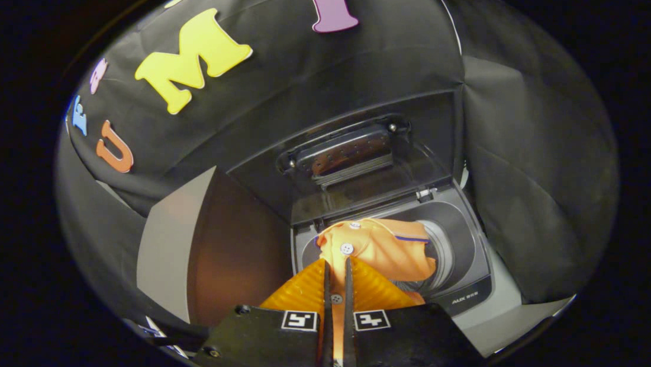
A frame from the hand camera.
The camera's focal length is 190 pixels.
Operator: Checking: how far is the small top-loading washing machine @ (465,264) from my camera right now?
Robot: Maybe 22.3 cm.
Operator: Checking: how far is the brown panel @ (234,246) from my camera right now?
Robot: Maybe 27.6 cm.
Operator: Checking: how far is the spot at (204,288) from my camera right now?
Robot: Maybe 17.7 cm.
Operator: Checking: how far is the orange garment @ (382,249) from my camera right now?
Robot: Maybe 14.8 cm.
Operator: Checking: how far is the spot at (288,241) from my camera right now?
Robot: Maybe 42.2 cm.
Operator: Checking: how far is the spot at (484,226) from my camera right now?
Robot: Maybe 58.8 cm.
